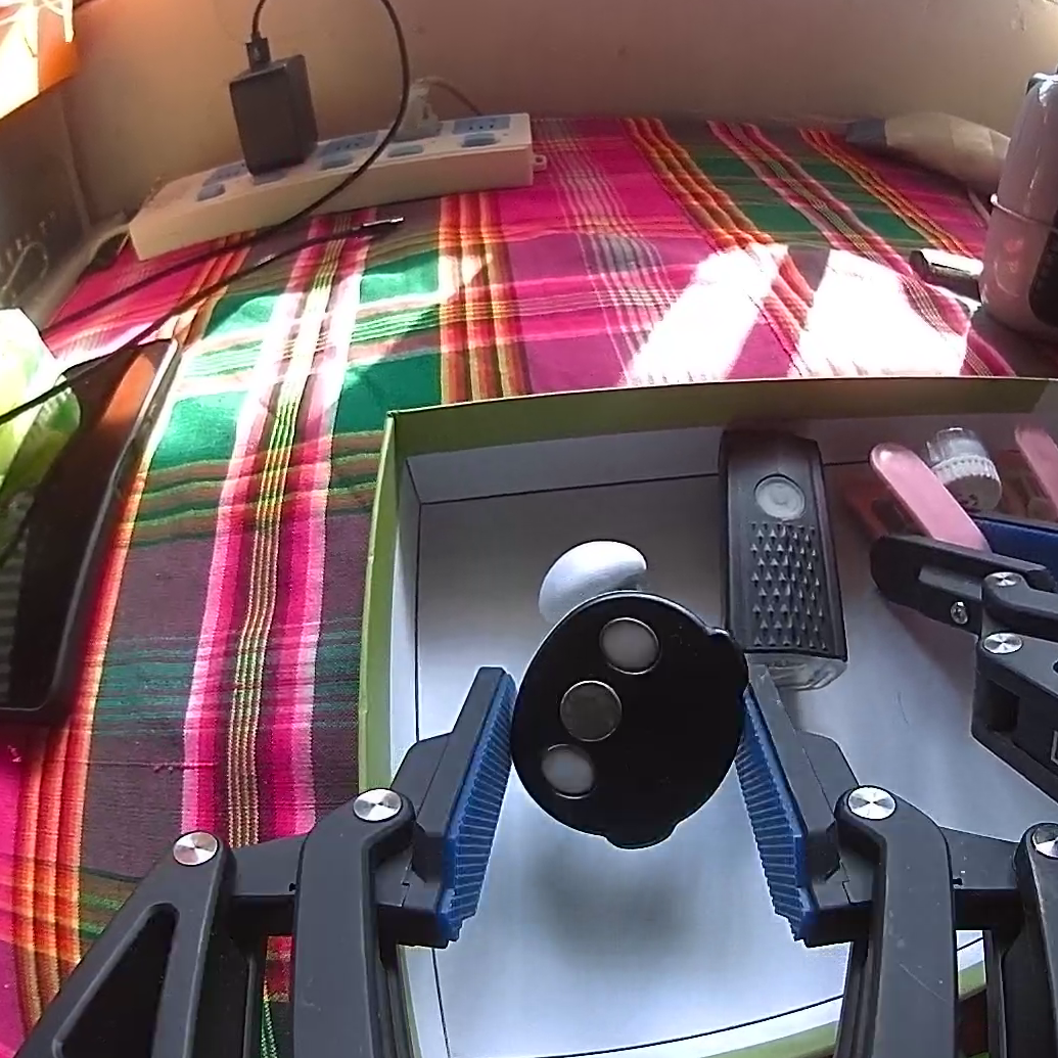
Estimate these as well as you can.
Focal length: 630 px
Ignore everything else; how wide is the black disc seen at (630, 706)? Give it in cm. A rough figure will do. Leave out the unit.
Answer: 4
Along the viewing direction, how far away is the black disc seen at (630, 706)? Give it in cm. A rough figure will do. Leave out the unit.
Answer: 11
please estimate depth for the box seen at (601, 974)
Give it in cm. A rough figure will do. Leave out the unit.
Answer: 10
